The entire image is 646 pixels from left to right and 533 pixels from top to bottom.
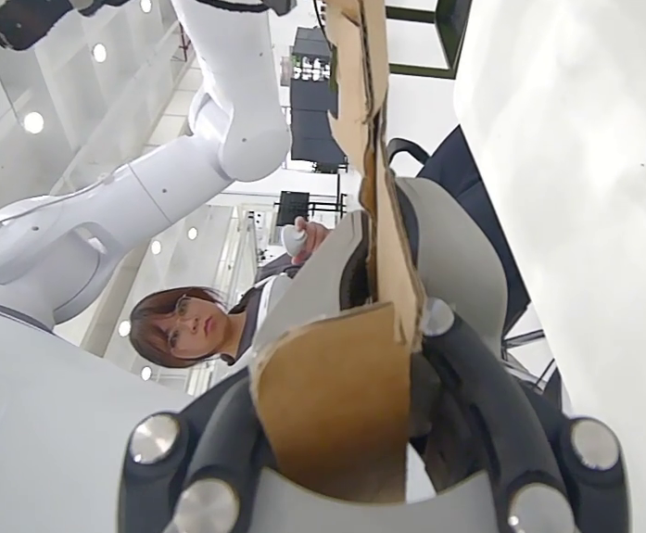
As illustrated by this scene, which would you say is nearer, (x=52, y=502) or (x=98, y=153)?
(x=52, y=502)

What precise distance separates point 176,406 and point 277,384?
39.2 centimetres

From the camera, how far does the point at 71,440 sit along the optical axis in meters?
0.372

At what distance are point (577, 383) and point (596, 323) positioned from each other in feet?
0.187

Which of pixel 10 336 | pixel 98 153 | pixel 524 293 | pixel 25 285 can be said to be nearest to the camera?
pixel 10 336

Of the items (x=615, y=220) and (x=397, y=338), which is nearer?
(x=397, y=338)

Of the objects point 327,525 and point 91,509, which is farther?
point 91,509

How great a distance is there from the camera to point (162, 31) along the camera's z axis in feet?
21.043

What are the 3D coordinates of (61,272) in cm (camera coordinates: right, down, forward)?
(-28.6, 0.4, 52.0)

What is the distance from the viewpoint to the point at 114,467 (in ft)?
1.235

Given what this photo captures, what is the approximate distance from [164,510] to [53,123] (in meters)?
6.060

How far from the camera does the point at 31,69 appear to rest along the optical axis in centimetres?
466.6

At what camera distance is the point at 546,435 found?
0.072 meters

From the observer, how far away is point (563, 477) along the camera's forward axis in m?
0.066

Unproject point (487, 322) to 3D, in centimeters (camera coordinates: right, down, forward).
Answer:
(3.6, 1.3, 9.7)

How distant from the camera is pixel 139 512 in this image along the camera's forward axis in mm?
70

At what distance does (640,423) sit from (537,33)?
32.3 cm

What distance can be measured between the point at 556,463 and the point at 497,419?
0.038ft

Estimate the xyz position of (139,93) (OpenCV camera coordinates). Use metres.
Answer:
(-2.579, -2.414, 6.182)

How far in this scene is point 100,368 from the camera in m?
0.430

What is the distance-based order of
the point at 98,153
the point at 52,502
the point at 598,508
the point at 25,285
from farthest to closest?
1. the point at 98,153
2. the point at 25,285
3. the point at 52,502
4. the point at 598,508

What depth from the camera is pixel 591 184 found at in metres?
0.288

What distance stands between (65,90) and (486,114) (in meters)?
5.953
